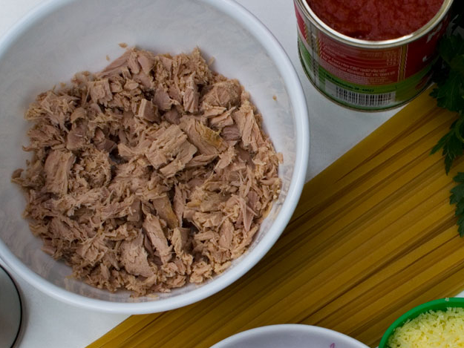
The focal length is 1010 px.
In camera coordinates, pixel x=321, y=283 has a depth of 42.9 cm.
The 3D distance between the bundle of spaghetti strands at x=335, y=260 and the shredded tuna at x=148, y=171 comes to 8.6 cm.
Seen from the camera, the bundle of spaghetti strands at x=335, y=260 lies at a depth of 42.9 cm.
